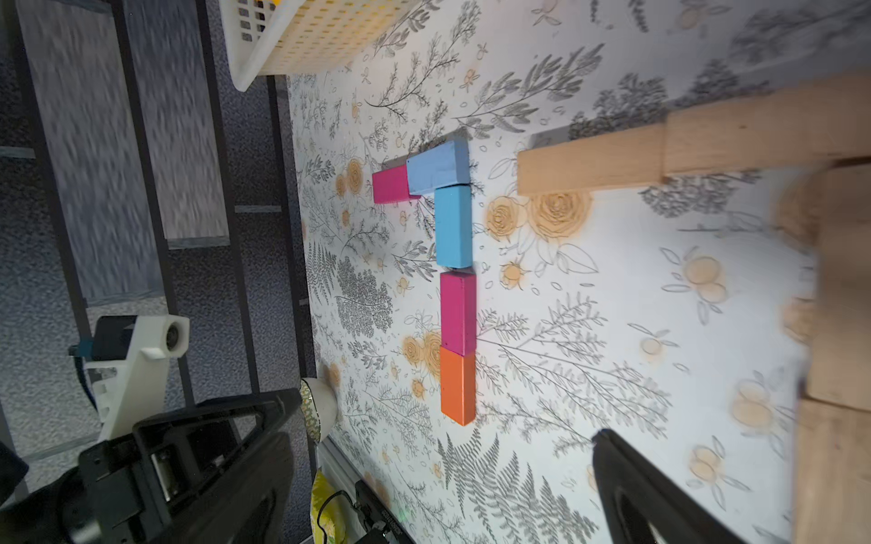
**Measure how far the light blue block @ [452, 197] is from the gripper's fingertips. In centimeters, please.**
About 17.6 cm.

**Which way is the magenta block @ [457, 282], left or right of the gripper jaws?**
Right.

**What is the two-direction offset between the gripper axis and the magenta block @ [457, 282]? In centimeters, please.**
Right: 1.3 cm / down: 2.5 cm.

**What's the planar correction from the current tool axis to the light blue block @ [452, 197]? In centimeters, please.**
Right: 0.8 cm / up: 3.2 cm.

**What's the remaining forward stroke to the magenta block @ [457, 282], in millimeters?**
About 151 mm.

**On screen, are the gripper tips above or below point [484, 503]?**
Above.

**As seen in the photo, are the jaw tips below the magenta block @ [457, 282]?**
Yes.

